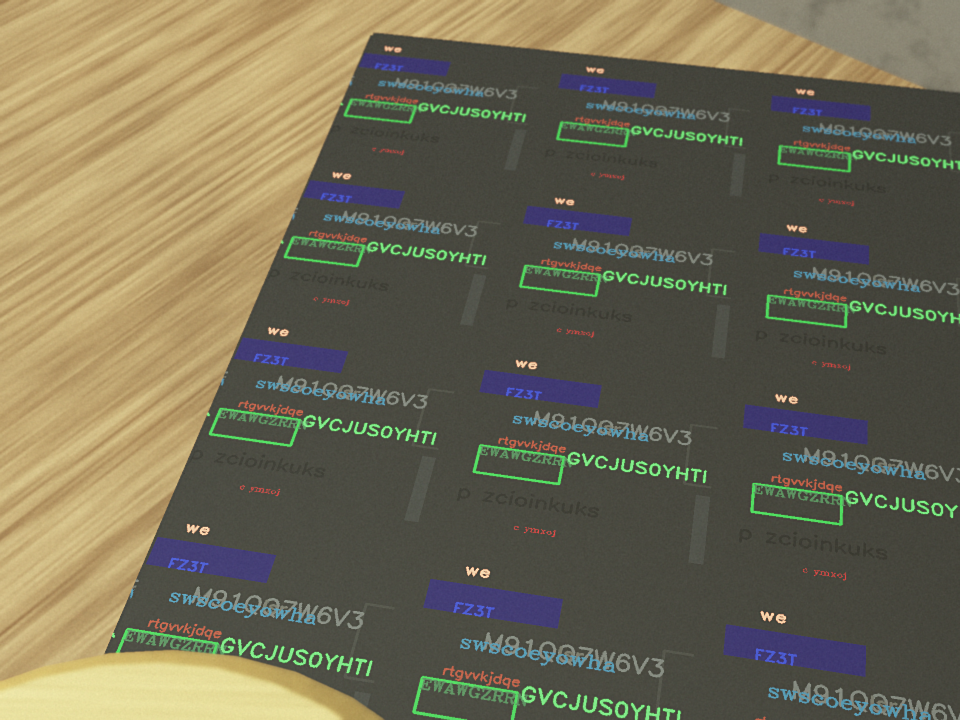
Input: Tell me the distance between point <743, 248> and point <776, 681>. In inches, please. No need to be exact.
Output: about 4in
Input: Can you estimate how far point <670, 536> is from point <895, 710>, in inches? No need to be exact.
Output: about 2in
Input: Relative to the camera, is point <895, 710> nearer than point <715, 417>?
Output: yes
